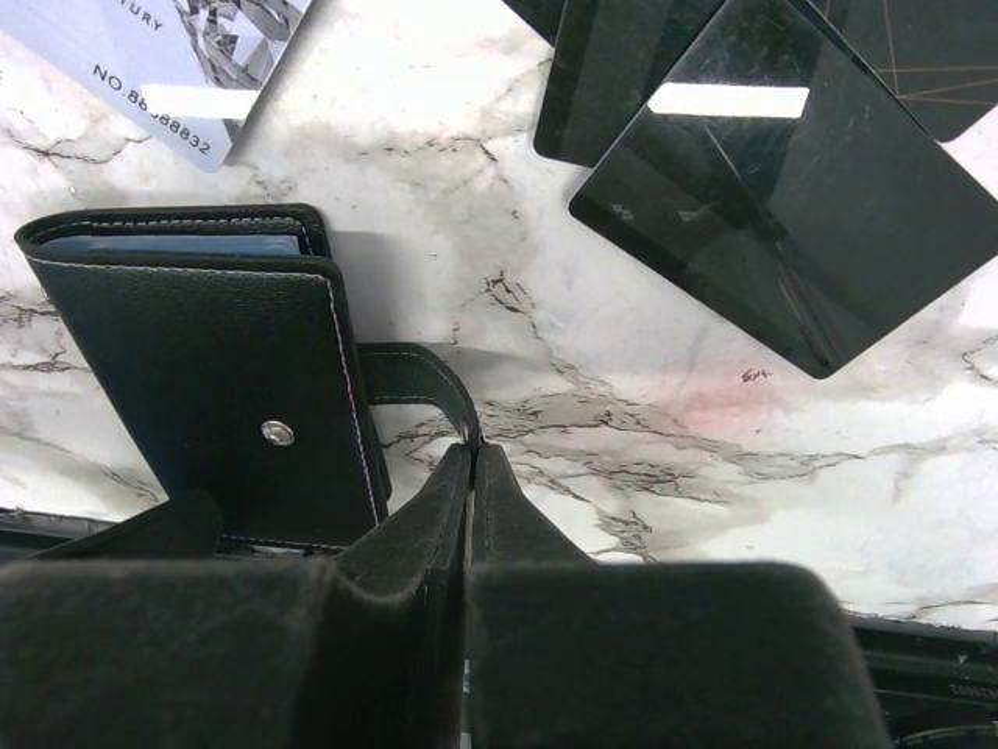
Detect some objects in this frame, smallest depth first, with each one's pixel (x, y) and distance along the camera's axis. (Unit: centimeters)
black card: [939, 58]; 11.1 cm
black card: [610, 55]; 11.5 cm
silver card: [192, 74]; 12.1 cm
black card: [771, 177]; 12.7 cm

